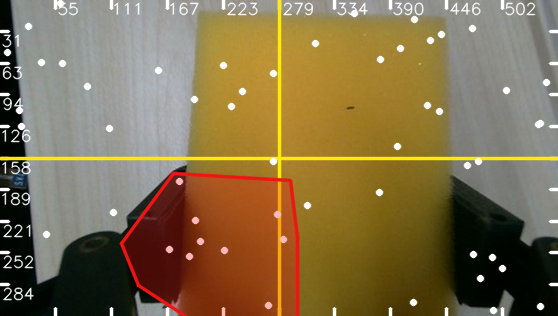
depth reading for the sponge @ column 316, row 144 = 0.06m.
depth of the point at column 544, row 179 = 0.12m.
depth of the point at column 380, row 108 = 0.07m.
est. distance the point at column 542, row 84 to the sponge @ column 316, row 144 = 0.12m.
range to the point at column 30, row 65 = 0.12m.
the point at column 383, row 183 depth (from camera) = 0.06m.
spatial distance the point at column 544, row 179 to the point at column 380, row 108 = 0.10m.
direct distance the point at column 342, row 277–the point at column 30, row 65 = 0.15m.
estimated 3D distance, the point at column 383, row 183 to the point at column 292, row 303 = 0.03m.
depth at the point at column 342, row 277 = 0.06m.
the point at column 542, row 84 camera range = 0.12m.
